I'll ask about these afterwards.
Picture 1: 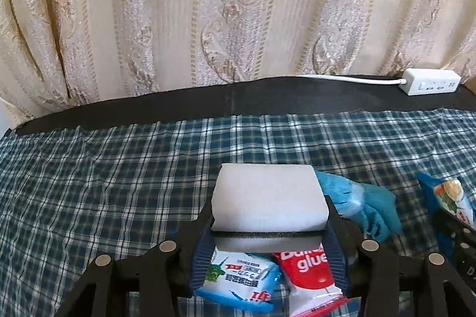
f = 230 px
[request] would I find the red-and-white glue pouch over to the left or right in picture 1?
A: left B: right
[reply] B
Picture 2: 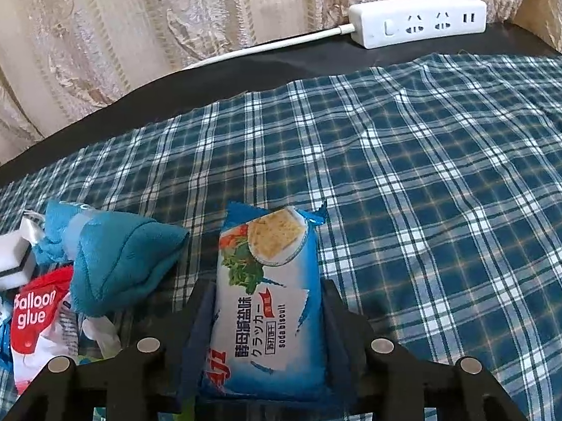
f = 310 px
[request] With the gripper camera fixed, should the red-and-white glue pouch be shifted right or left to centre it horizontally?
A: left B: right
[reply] B
